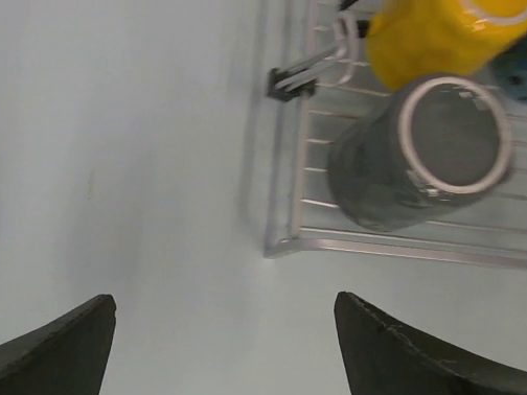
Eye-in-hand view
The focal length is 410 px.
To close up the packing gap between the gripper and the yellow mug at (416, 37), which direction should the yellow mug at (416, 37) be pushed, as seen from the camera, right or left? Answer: Left.
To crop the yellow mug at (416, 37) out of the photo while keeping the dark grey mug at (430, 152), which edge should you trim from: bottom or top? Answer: Top.
